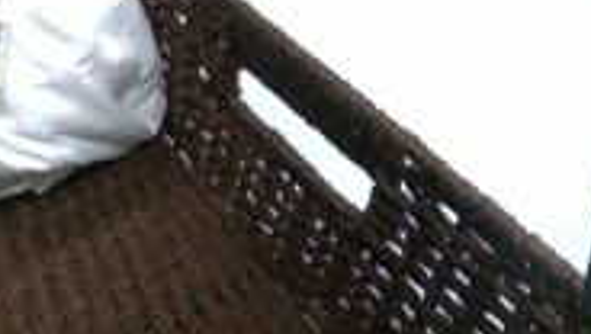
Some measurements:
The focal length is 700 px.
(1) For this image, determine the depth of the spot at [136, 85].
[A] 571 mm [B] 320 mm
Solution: B
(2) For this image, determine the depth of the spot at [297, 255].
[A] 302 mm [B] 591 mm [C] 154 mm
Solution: A
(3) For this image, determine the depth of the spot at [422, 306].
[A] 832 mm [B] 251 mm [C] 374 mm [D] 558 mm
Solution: B
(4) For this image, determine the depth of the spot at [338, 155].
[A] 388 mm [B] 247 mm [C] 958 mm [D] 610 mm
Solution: A
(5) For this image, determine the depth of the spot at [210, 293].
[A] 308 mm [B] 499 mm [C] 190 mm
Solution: A
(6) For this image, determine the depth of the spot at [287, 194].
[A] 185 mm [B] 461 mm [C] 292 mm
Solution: C
